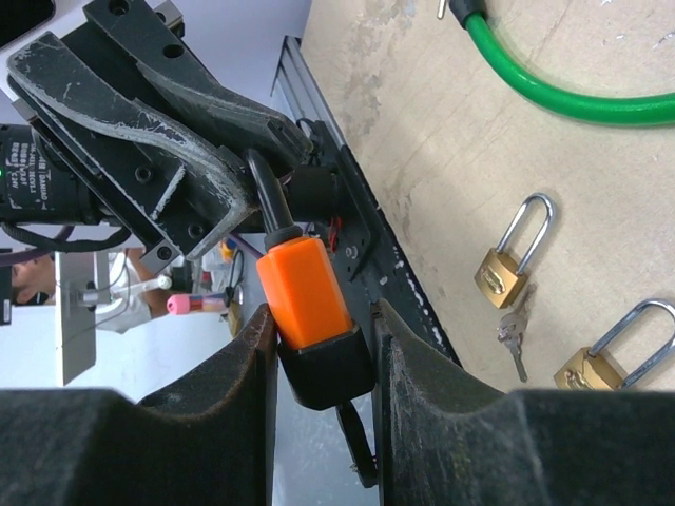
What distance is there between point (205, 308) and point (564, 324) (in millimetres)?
824

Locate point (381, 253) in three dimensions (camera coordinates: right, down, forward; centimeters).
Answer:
(4.1, 0.1, 43.0)

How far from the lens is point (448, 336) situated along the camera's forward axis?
1.138 ft

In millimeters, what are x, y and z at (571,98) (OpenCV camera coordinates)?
(121, -80, 239)

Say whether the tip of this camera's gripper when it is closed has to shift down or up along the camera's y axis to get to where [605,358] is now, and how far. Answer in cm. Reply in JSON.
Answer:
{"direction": "down", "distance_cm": 3.6}

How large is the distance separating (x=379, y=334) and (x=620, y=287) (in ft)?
0.568

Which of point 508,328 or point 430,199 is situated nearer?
point 508,328

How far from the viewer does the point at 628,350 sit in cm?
22.2

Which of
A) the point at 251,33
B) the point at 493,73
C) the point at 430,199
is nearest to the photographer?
the point at 493,73

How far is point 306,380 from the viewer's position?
0.378ft

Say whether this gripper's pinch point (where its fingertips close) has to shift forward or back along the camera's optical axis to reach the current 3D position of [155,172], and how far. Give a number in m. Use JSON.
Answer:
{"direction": "forward", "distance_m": 0.031}

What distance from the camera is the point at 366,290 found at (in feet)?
1.482

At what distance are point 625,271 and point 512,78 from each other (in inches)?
5.06

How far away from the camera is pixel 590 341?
0.789 feet

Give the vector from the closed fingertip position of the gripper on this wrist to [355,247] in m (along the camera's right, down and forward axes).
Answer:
(0.022, -0.023, 0.311)

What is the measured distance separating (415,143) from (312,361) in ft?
0.996

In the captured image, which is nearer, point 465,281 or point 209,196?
point 209,196

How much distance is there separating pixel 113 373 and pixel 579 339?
114.60 inches

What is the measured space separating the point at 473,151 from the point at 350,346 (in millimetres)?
243

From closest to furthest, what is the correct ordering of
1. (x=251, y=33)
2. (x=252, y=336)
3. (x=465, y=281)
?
1. (x=252, y=336)
2. (x=465, y=281)
3. (x=251, y=33)

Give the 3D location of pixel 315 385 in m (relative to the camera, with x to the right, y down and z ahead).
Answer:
(-0.006, 0.034, 0.116)

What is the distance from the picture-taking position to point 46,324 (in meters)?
2.665

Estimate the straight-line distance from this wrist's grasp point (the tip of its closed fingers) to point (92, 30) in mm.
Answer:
141

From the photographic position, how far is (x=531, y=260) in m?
0.276

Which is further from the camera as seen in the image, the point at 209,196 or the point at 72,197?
the point at 72,197

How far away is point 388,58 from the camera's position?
1.374 feet

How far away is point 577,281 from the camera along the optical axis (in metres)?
0.247
